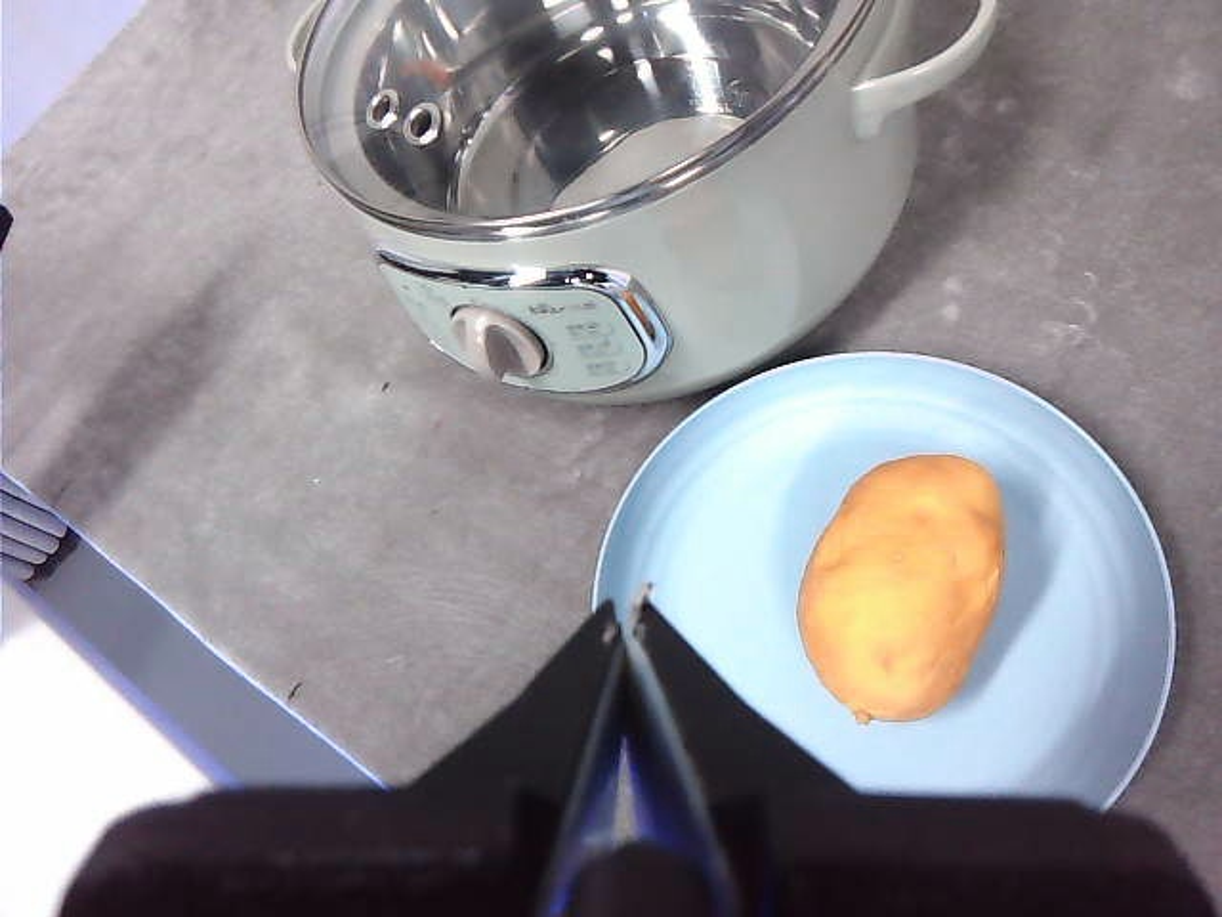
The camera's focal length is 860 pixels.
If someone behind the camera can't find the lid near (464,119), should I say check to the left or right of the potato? left
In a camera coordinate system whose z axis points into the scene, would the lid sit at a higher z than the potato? yes
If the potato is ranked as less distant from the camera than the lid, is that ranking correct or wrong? correct
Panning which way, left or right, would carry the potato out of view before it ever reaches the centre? left
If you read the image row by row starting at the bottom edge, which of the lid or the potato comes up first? the potato
